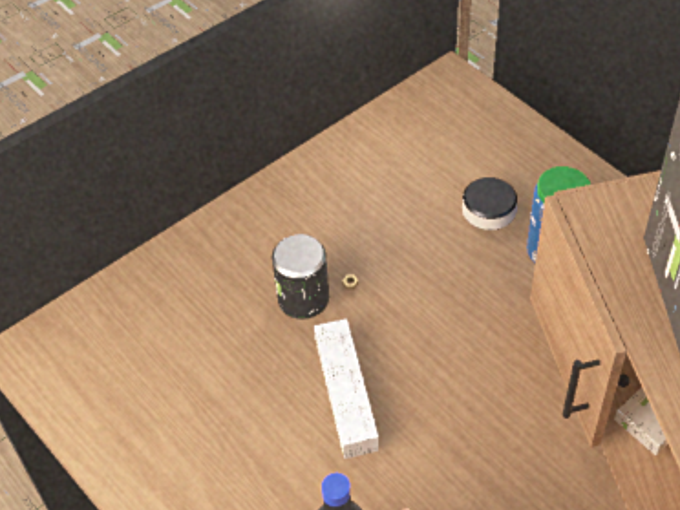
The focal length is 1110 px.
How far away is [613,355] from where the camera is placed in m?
1.296

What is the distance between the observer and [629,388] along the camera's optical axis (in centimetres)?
151.4

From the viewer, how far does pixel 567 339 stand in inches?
57.85

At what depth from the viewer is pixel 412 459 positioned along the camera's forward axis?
1.475 m

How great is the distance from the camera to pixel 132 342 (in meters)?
1.610

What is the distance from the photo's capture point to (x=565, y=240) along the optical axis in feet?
4.559

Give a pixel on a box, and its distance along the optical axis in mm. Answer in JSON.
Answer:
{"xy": [346, 390], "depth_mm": 1500}

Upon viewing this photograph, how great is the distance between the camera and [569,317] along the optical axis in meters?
1.440

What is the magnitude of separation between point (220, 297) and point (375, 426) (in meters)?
0.329

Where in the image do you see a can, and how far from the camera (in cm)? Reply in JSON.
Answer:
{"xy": [300, 276], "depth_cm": 153.4}

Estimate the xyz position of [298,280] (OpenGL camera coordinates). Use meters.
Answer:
(-0.055, -0.034, -1.540)

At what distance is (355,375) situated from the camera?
4.962ft

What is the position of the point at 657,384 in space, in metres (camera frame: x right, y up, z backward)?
(0.363, -0.150, -1.256)
